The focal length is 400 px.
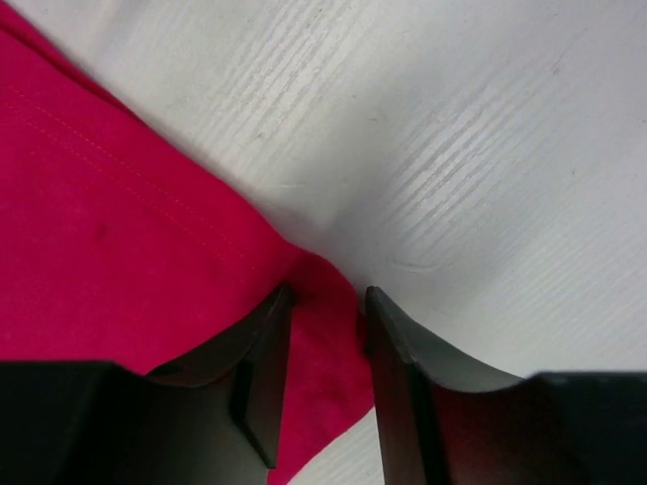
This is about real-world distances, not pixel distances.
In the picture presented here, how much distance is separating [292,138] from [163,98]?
0.145 feet

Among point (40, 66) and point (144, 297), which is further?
point (144, 297)

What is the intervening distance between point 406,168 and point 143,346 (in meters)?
0.125

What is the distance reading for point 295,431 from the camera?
0.171 m

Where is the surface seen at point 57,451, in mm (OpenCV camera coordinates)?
(-21, 15, 30)

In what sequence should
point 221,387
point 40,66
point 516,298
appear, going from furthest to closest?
1. point 516,298
2. point 40,66
3. point 221,387

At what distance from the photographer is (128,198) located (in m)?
0.138

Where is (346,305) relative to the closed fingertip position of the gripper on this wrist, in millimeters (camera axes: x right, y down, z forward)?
(7, 3, 0)

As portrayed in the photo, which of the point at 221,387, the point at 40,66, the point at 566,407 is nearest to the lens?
the point at 566,407

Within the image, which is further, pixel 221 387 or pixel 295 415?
pixel 295 415

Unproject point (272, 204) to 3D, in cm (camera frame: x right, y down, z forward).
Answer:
(-2.1, -1.6, 14.0)

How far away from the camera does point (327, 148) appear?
0.133m

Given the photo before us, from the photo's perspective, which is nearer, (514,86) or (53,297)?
(514,86)

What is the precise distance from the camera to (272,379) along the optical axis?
4.16 inches

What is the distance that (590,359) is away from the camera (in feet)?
0.516

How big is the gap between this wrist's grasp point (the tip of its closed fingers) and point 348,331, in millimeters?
17

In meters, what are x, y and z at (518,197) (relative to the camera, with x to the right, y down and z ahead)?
(0.064, -0.018, 0.136)

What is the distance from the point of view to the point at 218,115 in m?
0.130

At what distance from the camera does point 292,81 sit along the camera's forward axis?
12.6 cm

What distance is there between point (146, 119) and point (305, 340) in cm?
9.7

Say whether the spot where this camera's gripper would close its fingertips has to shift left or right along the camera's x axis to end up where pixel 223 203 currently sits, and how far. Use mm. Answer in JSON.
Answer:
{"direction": "left", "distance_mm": 36}

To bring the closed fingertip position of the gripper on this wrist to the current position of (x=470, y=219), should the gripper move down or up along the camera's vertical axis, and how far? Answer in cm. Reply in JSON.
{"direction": "up", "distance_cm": 2.8}

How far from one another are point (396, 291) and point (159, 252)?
0.089 metres

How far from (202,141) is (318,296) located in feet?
0.223

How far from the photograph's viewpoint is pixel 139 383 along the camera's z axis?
41 millimetres

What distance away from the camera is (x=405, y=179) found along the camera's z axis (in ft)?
0.444
